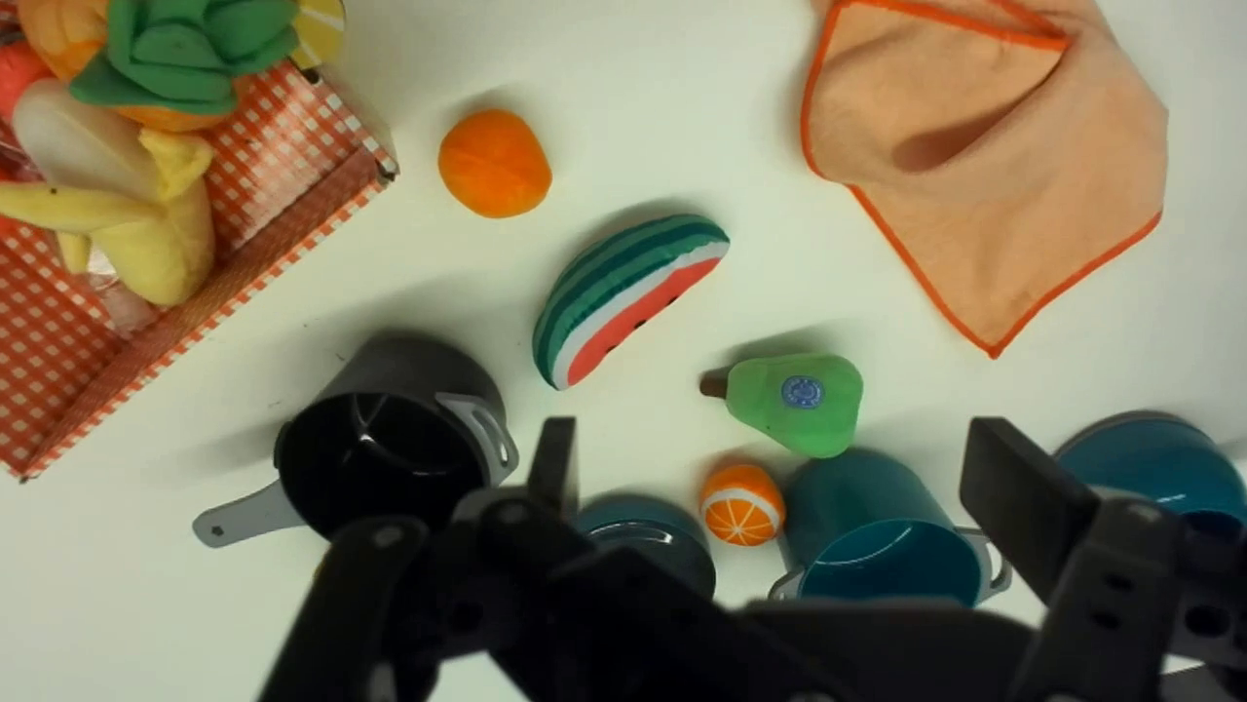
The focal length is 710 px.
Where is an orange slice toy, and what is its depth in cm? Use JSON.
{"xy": [742, 507], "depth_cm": 47.3}
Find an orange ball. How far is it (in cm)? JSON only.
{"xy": [495, 162], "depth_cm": 35.5}
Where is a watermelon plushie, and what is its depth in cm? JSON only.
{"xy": [633, 292], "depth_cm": 38.3}
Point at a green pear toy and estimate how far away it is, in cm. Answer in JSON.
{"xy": [800, 401], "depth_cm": 41.5}
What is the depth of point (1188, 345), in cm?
46.9
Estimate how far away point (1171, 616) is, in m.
0.086
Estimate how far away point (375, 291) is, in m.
0.428
